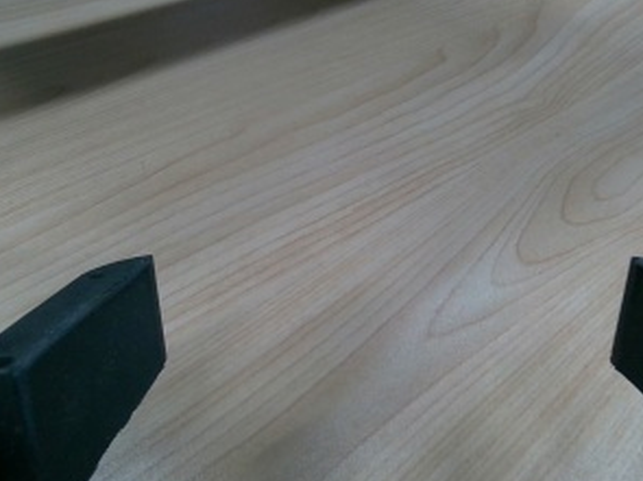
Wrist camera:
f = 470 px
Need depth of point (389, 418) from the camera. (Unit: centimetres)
15.6 centimeters
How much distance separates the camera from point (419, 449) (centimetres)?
14.9 centimeters
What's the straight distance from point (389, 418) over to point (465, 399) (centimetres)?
2.8 centimeters
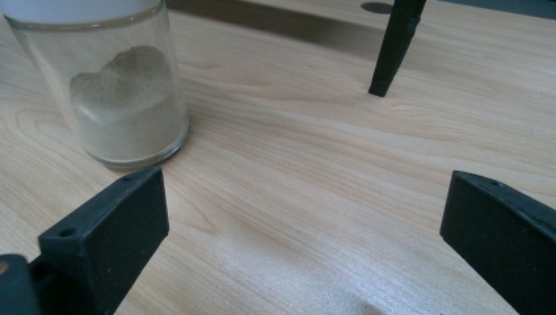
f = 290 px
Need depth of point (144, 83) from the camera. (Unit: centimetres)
11.7 centimeters
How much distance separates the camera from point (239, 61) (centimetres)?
22.7 centimeters
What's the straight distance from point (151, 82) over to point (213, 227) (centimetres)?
6.7 centimeters
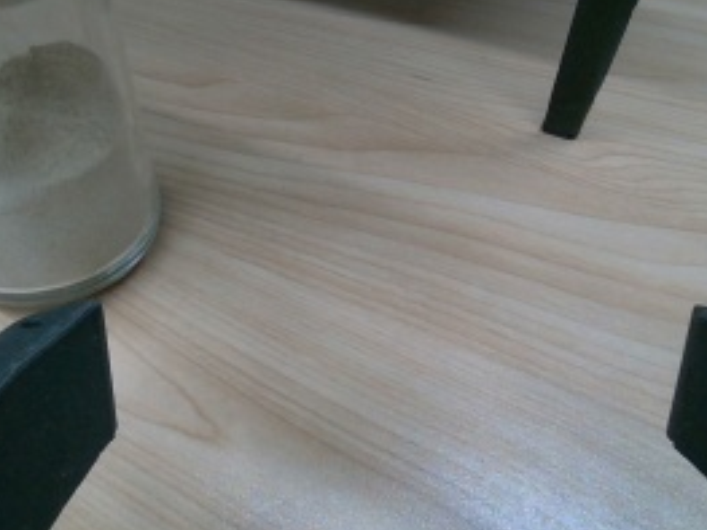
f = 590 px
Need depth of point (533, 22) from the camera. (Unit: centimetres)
25.1 centimeters
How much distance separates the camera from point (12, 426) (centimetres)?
6.2 centimeters
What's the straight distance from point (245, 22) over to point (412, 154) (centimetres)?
11.1 centimeters
